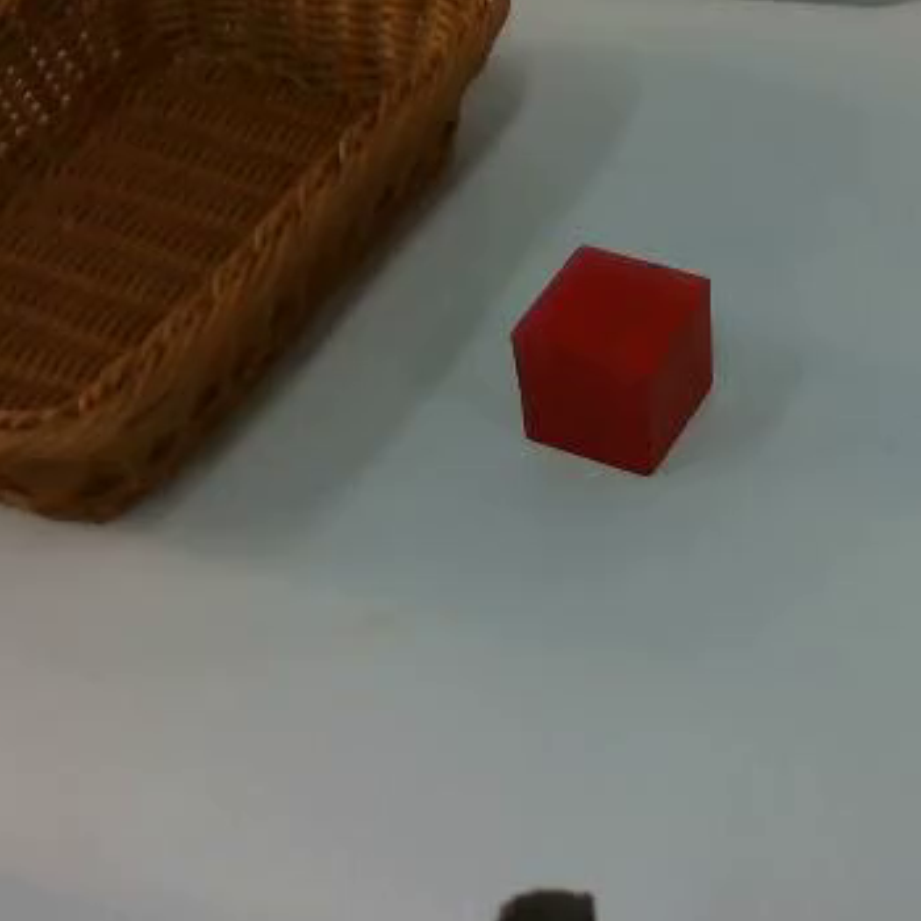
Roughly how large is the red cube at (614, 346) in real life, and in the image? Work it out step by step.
Actual span ≈ 6.7 cm
Edges: (586, 455), (638, 259)
Span in the image = √((638 − 586)² + (455 − 259)²) = 203 px
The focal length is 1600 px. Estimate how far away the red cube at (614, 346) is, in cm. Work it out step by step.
Depth = focal length × actual span / span in the image = 1600 × 6.7 / 203 = 52.8 cm
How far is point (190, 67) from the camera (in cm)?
68.4
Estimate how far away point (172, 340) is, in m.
0.492
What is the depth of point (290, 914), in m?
0.435
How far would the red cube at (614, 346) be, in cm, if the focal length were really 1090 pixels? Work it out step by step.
Depth = focal length × actual span / span in the image = 1090 × 6.7 / 203 = 36.0 cm
